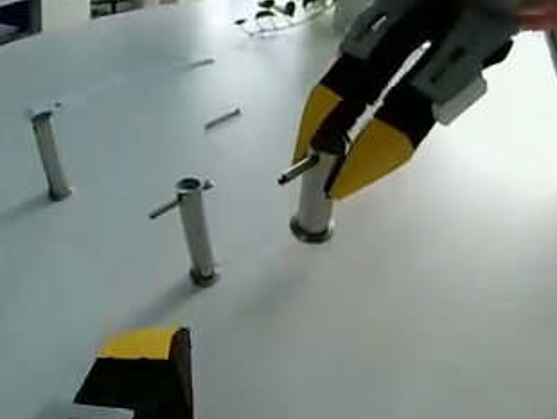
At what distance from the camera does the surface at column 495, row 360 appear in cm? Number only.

17.0

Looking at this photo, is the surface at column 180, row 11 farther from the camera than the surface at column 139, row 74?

Yes.

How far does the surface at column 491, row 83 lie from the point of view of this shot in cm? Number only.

56.4

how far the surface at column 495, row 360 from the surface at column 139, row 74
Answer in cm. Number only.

53.3

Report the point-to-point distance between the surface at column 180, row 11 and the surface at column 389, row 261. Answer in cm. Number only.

95.1

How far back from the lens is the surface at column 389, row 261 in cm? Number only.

23.6

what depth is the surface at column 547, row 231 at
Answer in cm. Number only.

25.1

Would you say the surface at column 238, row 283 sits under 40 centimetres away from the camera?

Yes.

